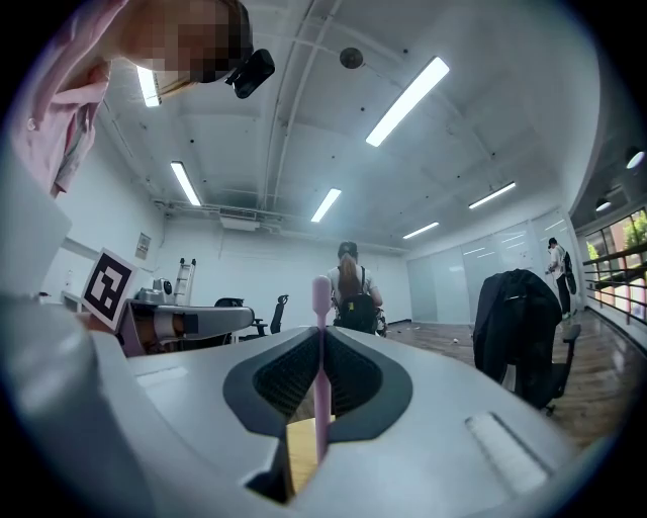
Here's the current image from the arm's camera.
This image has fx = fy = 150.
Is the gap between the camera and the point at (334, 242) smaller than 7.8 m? Yes
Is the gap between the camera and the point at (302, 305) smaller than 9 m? Yes
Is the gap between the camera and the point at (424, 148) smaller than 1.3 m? No
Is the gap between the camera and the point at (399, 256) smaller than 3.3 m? No
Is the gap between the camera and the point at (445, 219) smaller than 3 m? No
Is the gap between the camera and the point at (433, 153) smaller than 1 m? No
